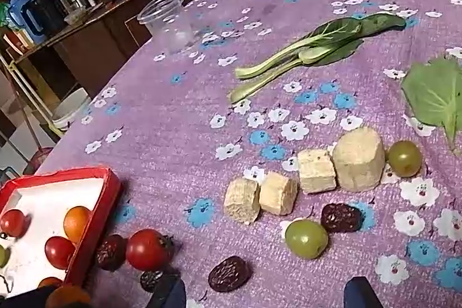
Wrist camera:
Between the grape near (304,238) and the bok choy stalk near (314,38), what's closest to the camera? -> Measured from the camera, the closer of the grape near (304,238) and the bok choy stalk near (314,38) is the grape.
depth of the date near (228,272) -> Relative to the camera, the date near (228,272) sits at a depth of 21.6cm.
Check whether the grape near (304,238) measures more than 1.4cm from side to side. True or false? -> true
